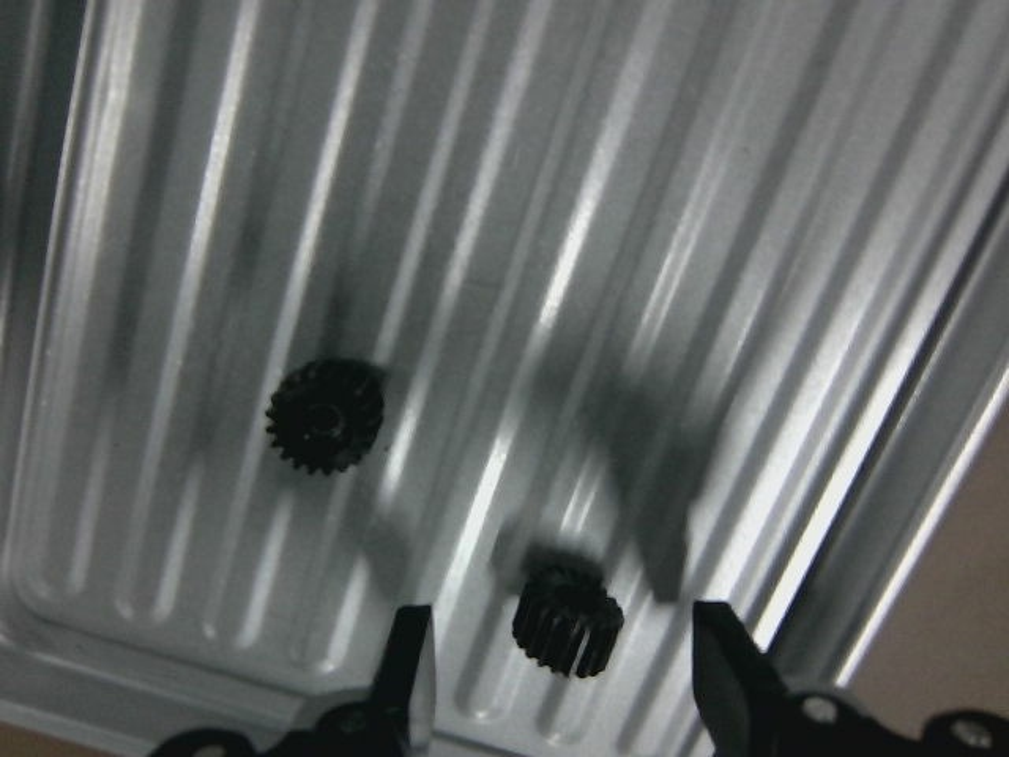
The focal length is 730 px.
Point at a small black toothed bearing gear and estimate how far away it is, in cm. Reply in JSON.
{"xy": [323, 413], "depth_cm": 14.2}
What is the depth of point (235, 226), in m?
0.14
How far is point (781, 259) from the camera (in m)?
0.14
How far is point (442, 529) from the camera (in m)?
0.16
